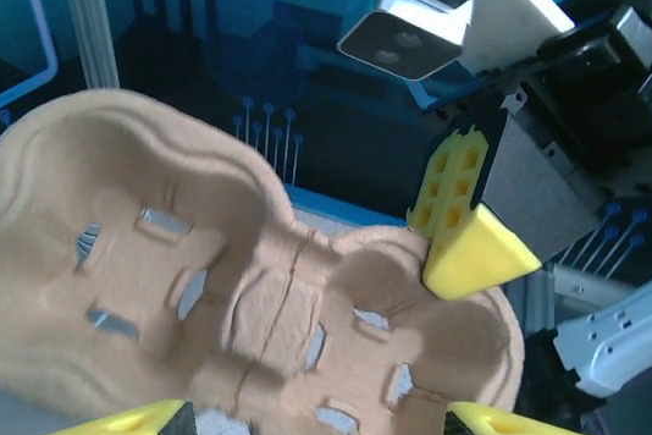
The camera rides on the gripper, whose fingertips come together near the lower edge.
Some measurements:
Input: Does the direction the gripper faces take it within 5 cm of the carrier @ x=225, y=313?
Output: Yes.
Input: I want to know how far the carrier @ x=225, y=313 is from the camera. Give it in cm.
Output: 16.1 cm.
